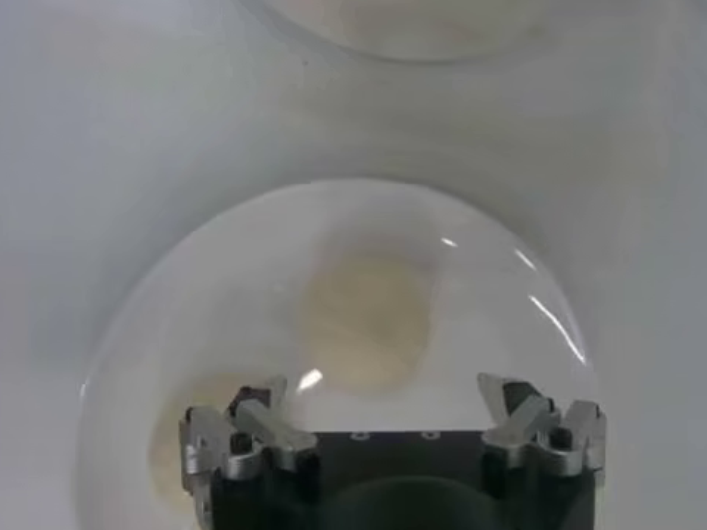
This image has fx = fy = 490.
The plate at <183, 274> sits 11 in from the camera.
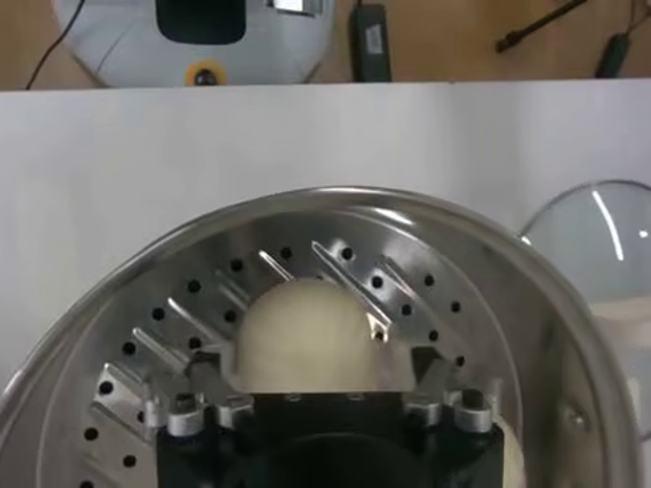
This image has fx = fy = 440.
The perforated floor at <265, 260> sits 9 in from the camera.
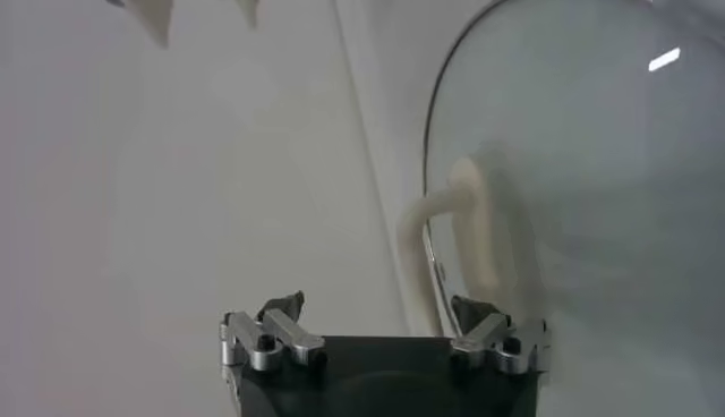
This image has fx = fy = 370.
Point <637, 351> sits 7 in from the camera.
